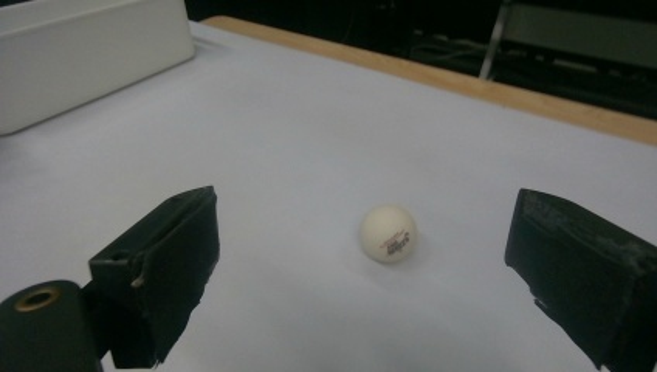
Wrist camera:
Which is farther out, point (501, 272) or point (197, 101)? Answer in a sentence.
Between point (197, 101) and point (501, 272), the one that lies farther from the camera is point (197, 101).
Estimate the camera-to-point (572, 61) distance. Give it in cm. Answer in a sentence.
From where the picture was taken, point (572, 61) is about 173.2 cm away.
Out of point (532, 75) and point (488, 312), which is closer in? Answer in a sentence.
In the comparison between point (532, 75) and point (488, 312), the closer to the camera is point (488, 312).
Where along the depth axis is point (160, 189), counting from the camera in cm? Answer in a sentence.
The z-distance from the camera to point (160, 189) is 30.1 cm.
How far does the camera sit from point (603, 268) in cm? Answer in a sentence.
Point (603, 268) has a depth from the camera of 6.3 cm.
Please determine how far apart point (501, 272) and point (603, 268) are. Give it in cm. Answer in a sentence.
Measured in 3D, the distance from point (501, 272) to point (603, 268) is 19.4 cm.
